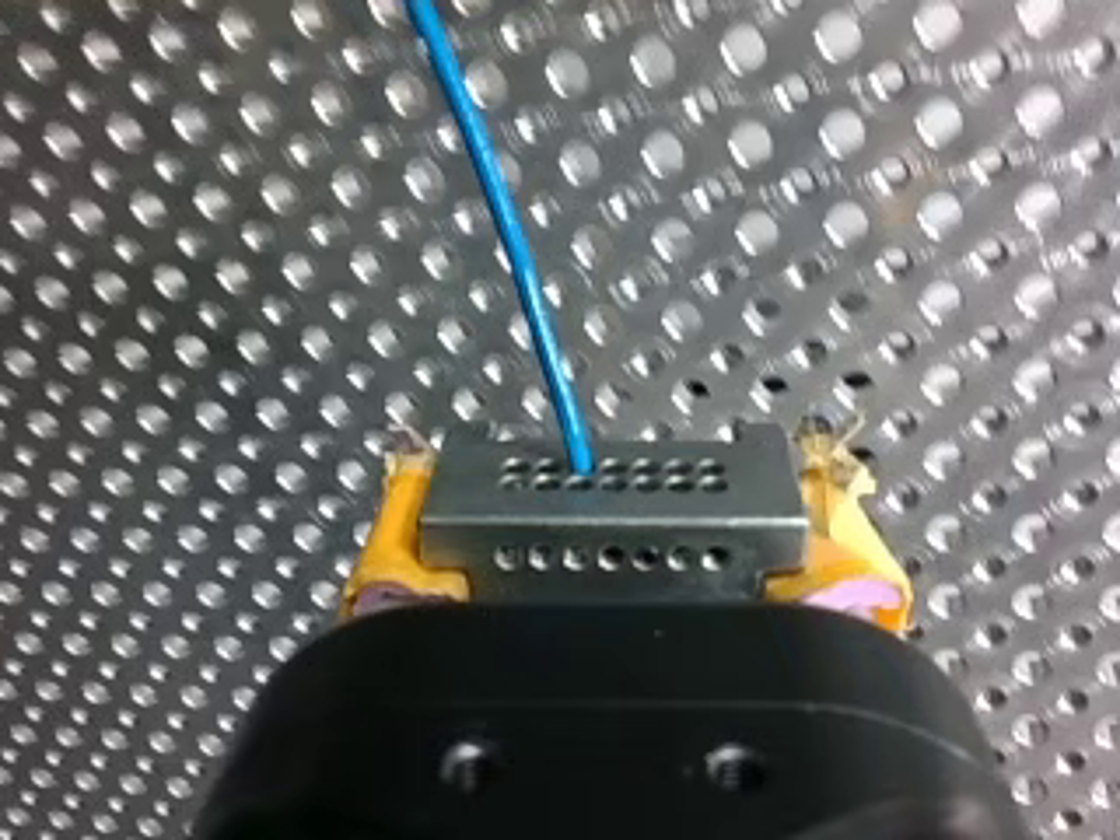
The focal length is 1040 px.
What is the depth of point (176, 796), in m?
0.378
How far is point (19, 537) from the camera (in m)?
0.343
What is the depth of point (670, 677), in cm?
8.0
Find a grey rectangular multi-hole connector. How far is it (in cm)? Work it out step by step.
Position in the image: (677, 526)
Opposite edges: (420, 523), (802, 510)
Apparent size = √((802 - 420)² + (523 - 510)²) = 382 px
Actual size ≈ 4.3 cm
Depth = focal length · actual size / apparent size = 1040 · 4.3 / 382 = 11.7 cm
